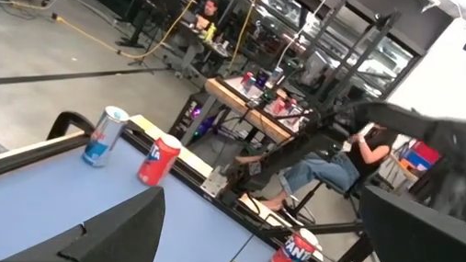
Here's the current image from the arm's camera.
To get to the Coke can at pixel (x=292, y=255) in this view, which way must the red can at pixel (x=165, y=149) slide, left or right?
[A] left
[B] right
[B] right

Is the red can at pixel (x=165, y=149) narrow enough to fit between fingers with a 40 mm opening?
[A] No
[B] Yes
[A] No

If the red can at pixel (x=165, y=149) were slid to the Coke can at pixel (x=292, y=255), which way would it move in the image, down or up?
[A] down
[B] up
[A] down

